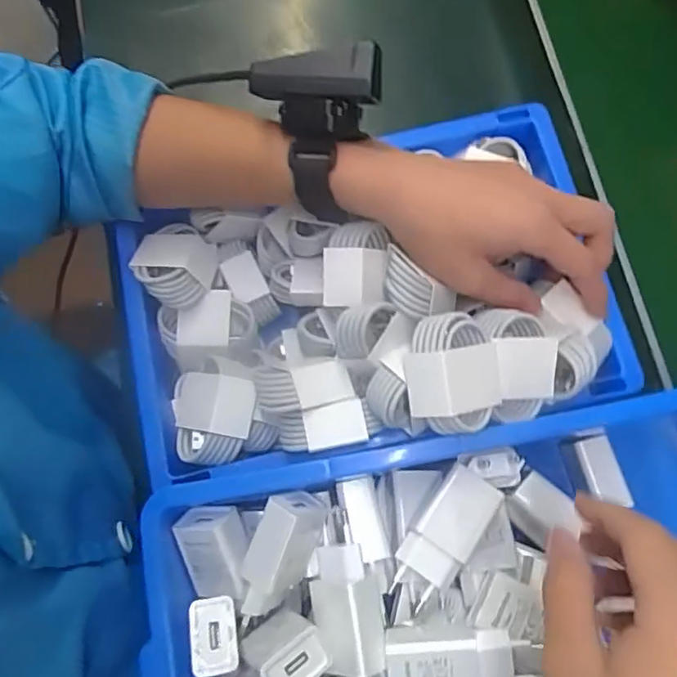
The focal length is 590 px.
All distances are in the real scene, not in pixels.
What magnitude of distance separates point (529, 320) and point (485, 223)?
6.4 centimetres

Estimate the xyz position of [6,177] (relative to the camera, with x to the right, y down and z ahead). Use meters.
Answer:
(-0.177, -0.086, 0.315)

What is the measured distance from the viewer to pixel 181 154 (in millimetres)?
351

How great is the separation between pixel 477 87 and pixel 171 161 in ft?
0.922

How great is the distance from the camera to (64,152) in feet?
1.139

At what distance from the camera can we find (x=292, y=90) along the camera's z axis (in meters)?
0.326

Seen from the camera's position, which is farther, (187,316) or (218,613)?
(187,316)

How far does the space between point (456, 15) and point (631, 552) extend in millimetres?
462

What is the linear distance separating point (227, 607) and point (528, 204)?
0.264 metres

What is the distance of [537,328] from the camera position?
0.337m

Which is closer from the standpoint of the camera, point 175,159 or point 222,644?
point 222,644

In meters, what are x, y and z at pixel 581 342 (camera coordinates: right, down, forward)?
(0.142, 0.003, 0.343)

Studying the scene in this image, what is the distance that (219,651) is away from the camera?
29.5 centimetres

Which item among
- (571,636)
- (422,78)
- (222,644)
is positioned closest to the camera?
(571,636)

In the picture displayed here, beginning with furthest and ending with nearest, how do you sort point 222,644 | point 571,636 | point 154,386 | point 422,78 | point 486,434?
point 422,78 > point 154,386 > point 486,434 > point 222,644 > point 571,636

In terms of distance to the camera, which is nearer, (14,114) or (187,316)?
(14,114)

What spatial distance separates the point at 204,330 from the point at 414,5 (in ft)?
1.152

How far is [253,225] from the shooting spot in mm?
412

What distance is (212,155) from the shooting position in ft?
1.138

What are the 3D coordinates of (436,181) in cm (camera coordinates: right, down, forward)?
(5.4, -8.6, 32.4)

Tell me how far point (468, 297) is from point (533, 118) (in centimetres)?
15.5

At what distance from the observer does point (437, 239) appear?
1.085 ft

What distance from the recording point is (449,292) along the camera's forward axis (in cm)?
35.3
